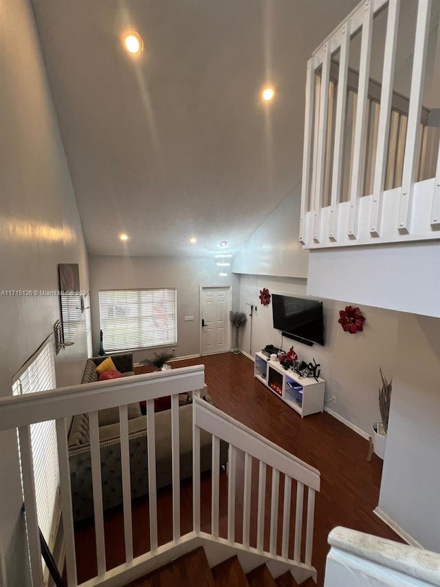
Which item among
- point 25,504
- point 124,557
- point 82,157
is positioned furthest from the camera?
point 82,157

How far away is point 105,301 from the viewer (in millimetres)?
5703

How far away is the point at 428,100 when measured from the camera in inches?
92.0

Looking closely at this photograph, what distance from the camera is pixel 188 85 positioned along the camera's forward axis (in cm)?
234

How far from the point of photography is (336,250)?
1310mm

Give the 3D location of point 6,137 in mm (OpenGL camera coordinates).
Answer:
(-959, 698, -1131)

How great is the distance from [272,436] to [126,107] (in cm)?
426

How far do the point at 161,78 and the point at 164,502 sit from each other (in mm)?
3887

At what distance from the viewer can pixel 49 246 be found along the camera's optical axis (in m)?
1.93

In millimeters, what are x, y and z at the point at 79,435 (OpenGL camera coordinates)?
(-1340, -1356, -2400)

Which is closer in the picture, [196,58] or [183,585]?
[183,585]

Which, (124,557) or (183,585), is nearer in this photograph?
(183,585)

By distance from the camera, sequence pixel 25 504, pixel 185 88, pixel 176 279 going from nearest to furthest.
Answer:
pixel 25 504 → pixel 185 88 → pixel 176 279

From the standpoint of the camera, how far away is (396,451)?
2.27 metres

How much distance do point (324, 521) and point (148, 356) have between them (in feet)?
15.6

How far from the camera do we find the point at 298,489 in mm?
1586

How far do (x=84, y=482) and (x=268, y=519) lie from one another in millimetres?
1689

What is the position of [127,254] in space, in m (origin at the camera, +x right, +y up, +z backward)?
(-2.09, 0.88, -5.68)

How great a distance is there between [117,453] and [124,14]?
133 inches

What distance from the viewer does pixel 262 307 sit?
608 cm

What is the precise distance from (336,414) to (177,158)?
172 inches

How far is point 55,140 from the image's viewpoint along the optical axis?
2.28 meters
